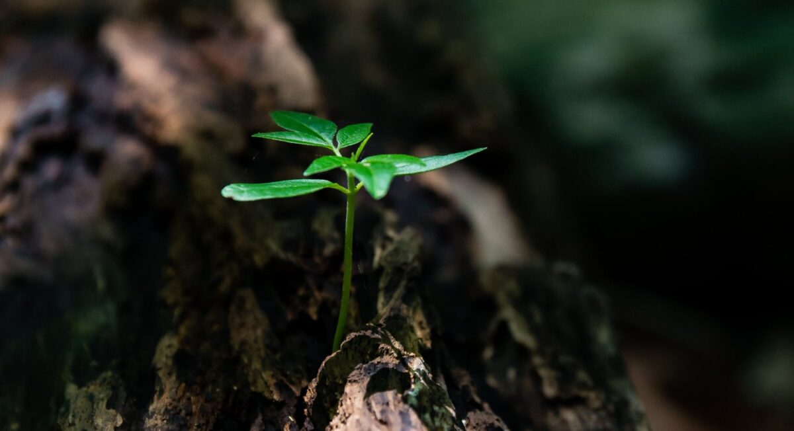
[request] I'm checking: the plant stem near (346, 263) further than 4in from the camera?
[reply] yes
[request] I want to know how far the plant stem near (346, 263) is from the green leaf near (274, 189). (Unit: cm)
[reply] about 3.2cm
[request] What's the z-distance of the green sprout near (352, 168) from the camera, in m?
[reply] about 0.177m
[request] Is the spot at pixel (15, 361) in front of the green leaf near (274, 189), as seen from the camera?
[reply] no
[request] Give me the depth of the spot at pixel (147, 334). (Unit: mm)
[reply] about 245mm
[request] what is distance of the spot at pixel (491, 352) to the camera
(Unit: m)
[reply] about 0.258m
